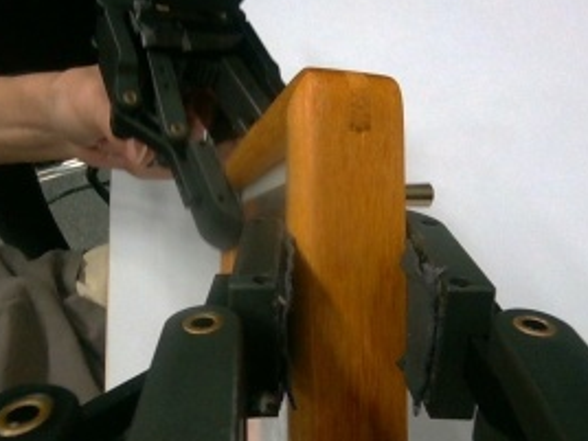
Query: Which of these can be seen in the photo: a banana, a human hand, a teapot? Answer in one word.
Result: Hand
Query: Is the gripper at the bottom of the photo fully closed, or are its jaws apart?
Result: Jaws apart, around an object
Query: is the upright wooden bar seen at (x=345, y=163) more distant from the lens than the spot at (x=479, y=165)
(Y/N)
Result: N
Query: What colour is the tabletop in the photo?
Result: The tabletop is white.
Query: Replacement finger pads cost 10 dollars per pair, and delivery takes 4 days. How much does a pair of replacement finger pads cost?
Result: A pair of replacement finger pads costs 10 dollars.
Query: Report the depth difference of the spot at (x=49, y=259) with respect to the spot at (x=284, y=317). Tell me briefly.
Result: The spot at (x=49, y=259) is 33.4cm farther back.
